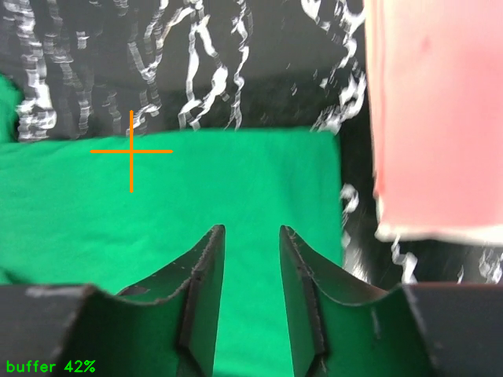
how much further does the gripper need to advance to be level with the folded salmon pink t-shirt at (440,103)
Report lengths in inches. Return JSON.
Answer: {"result_in": 1.9}
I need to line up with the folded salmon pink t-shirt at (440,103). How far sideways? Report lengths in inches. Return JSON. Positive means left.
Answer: {"left_in": -3.7}
